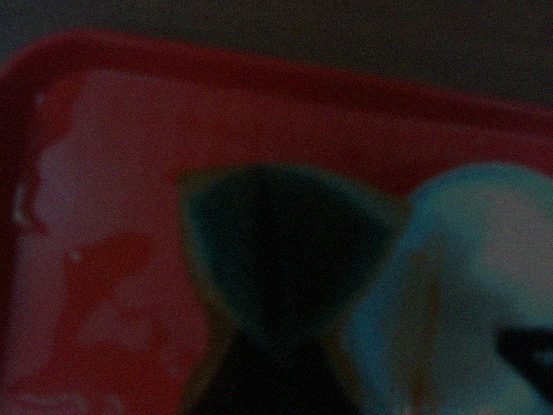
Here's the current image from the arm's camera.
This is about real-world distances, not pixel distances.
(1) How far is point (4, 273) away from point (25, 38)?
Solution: Straight line: 4.6 in.
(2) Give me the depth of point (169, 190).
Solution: It's about 7.7 in away.
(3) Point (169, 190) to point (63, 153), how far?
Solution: Straight line: 2.1 in.
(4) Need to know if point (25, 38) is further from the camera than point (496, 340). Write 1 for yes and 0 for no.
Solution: 0
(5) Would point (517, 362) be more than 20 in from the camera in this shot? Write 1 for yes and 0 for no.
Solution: 0
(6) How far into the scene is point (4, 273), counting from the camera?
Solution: Looks like 7.0 in.
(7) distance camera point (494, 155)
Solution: Roughly 9.4 in.
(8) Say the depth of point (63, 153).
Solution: It's about 7.3 in away.
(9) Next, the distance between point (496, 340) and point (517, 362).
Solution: The distance is about 0.7 in.
